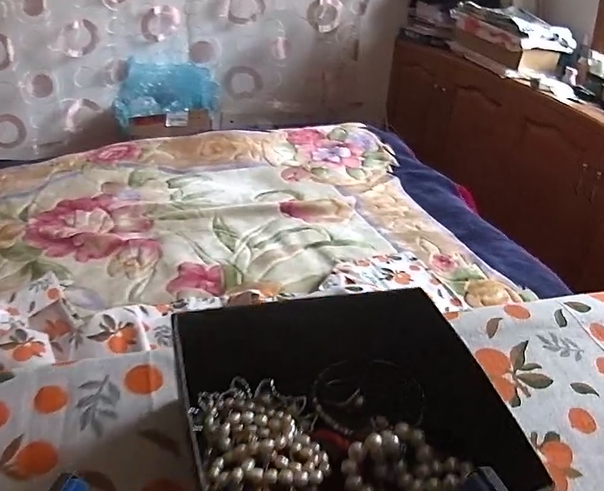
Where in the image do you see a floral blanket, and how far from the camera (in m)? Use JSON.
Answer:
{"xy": [146, 222], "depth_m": 0.978}

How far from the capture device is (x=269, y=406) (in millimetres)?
235

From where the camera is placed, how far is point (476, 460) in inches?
8.06

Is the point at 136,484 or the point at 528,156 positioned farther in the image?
the point at 528,156

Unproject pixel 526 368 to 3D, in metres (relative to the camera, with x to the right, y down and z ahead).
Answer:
(0.145, 0.074, 0.300)

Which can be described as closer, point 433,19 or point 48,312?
point 48,312

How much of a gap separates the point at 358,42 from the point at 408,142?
487 mm

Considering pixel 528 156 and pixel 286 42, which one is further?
pixel 286 42

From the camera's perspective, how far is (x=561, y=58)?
1.606 m

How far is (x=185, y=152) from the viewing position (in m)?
1.255

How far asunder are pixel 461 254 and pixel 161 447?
0.848 metres

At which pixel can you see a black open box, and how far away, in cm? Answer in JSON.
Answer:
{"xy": [412, 347], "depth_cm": 25.7}

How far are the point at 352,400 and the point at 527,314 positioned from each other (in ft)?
0.558

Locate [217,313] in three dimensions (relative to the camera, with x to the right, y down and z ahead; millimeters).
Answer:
(-38, 30, 225)

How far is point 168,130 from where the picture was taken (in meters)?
1.717

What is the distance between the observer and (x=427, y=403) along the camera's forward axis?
244mm

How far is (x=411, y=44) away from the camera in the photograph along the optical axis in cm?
203.7

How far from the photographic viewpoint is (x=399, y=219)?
1.085 metres

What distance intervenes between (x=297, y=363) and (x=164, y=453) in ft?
0.263
